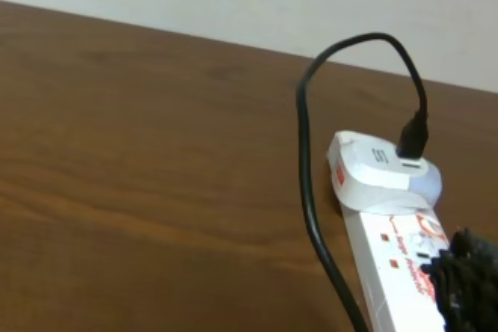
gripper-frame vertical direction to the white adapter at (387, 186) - Down.
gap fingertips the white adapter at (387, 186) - 29 cm.
